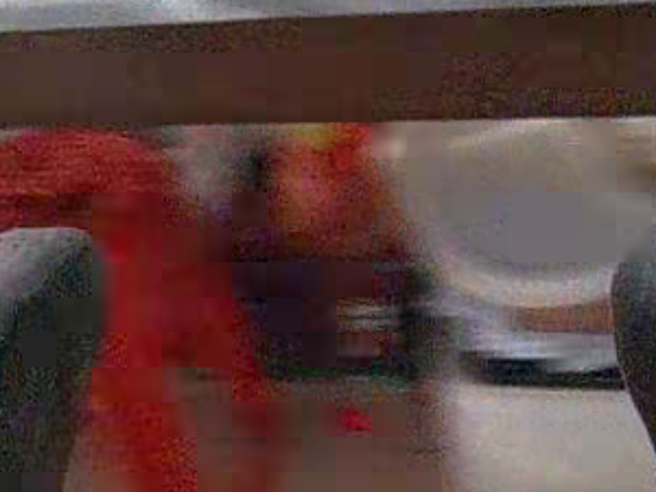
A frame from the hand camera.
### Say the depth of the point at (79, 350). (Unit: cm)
9.1 centimeters

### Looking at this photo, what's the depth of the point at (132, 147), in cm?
86.7 centimeters

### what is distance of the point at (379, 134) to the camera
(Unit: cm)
112.8 centimeters

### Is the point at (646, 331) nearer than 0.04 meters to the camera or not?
No

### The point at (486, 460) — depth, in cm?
98.3 centimeters

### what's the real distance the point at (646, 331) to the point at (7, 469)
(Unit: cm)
6.4 centimeters

